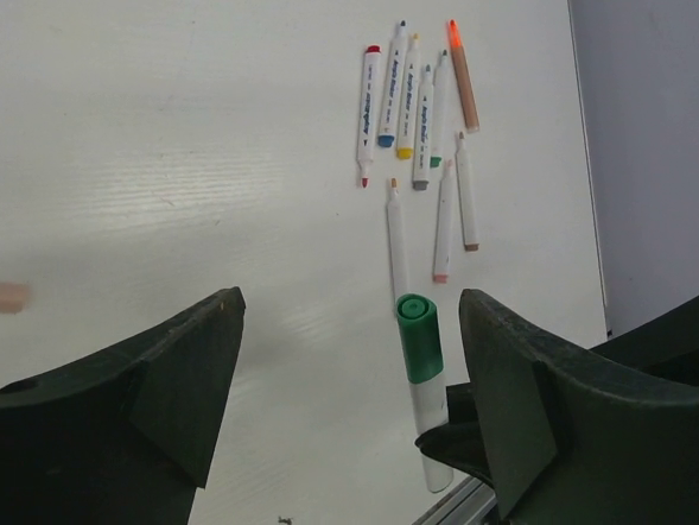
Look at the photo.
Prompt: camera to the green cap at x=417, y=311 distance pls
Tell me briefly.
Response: Maybe 14.2 cm.

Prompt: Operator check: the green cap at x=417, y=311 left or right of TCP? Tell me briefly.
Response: Confirmed: right.

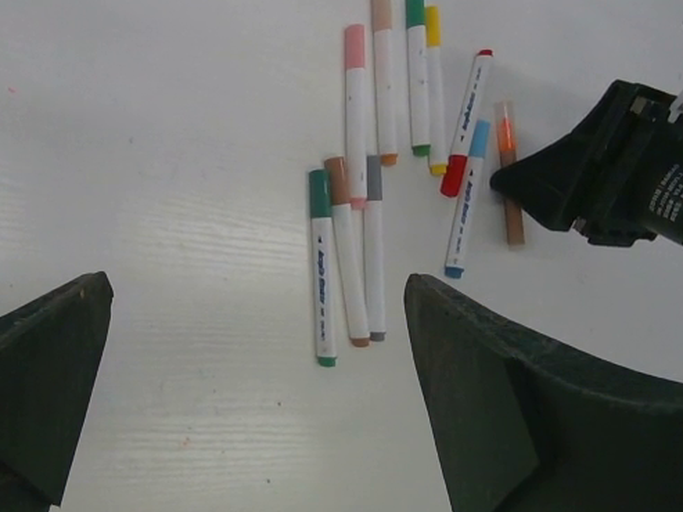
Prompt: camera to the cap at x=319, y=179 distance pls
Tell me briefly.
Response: Maybe 33.5 cm.

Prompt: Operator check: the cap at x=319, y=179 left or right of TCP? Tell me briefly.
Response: Confirmed: right.

